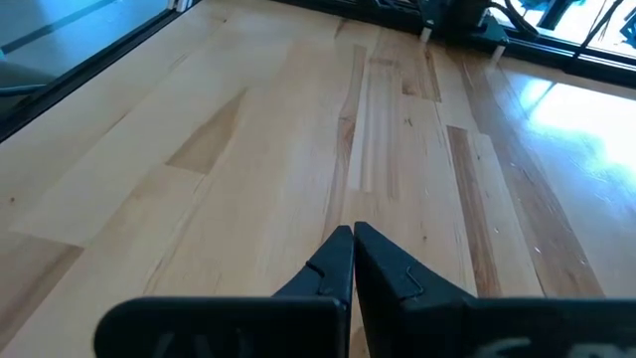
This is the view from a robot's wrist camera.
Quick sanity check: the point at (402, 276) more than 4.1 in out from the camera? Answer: No
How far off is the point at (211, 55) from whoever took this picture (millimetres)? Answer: 331 mm
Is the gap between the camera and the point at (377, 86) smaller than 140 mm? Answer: No
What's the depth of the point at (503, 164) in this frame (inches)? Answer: 11.3 in
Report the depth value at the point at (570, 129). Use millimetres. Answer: 350 mm
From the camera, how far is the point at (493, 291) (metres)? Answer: 0.194 m
